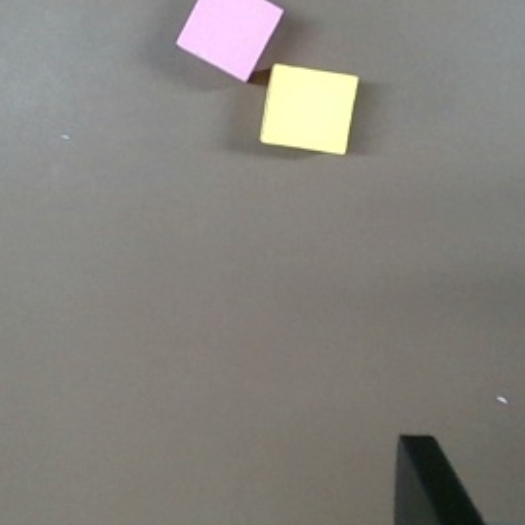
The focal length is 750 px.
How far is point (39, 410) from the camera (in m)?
0.66
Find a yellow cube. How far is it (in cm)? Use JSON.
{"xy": [309, 103], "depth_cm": 56.3}
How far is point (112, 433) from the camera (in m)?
0.66
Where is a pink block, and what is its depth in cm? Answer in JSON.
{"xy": [228, 27], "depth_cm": 55.4}
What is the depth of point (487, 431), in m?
0.65
